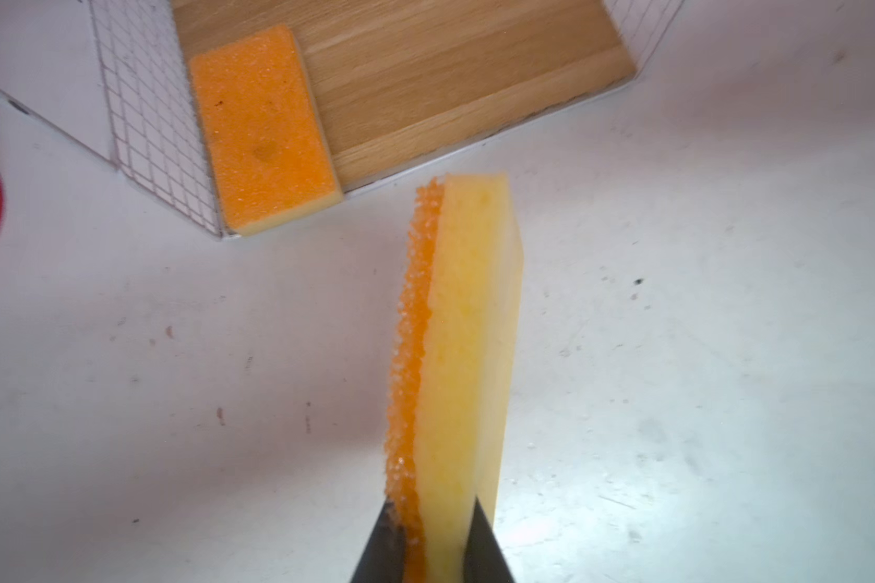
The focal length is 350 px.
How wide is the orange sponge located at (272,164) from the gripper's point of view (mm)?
70 millimeters
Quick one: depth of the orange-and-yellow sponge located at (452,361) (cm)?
7.7 centimeters
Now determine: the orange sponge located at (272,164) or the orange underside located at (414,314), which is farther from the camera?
the orange sponge
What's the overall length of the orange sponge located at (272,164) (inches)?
4.7 inches
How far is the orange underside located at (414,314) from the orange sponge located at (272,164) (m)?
0.183 meters
